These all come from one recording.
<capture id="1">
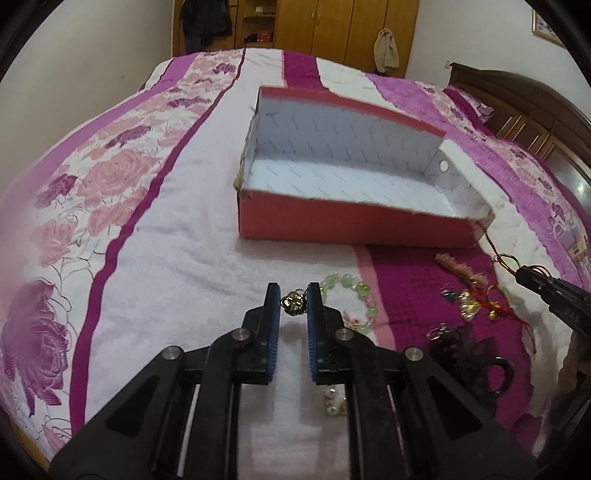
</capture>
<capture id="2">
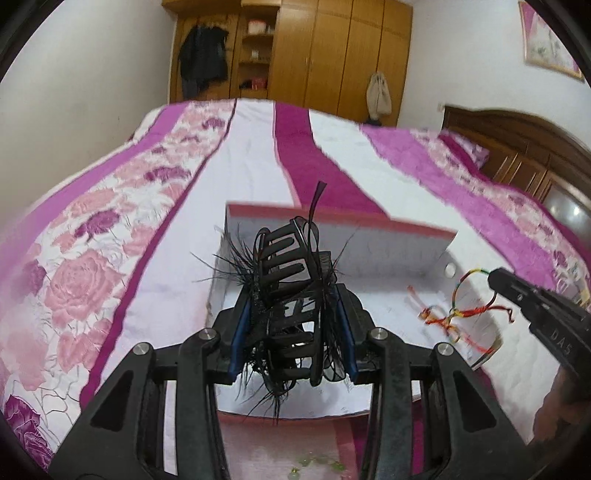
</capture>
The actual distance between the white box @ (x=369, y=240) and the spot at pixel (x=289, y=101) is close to two thousand four hundred four millimetres.
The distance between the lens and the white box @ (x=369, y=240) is two hundred thirty-one millimetres.
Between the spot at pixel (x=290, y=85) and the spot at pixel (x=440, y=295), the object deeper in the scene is the spot at pixel (x=290, y=85).
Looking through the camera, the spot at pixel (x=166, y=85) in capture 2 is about two thousand one hundred fifty-six millimetres away.
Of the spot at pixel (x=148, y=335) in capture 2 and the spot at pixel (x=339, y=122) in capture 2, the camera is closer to the spot at pixel (x=148, y=335) in capture 2.
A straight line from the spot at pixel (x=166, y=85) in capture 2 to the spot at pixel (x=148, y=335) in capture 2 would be three thousand two hundred thirty-nine millimetres long.
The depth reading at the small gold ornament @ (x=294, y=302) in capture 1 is one hundred fourteen millimetres.
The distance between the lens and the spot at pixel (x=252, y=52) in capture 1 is eight hundred seventy-four millimetres.
